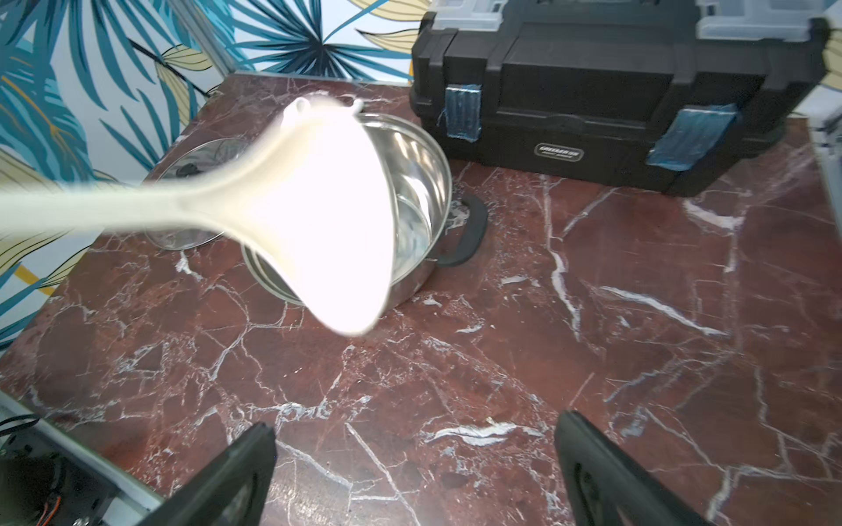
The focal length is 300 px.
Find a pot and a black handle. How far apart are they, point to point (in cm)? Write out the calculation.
Pot: at (413, 159), depth ~ 40.1 cm
Black handle: at (478, 220), depth ~ 30.3 cm
Offset in the image plane ~ 11.0 cm
Depth offset = 40.1 - 30.3 = 9.8 cm
Total distance = sqrt(offset in the image plane**2 + depth offset**2) = sqrt(11.0**2 + 9.8**2) = 14.7 cm
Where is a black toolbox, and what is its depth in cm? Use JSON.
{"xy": [583, 77], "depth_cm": 31.9}
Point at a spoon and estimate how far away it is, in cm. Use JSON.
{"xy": [302, 198], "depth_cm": 13.3}
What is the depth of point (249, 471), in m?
0.08
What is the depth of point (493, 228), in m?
0.44
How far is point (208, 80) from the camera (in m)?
0.75
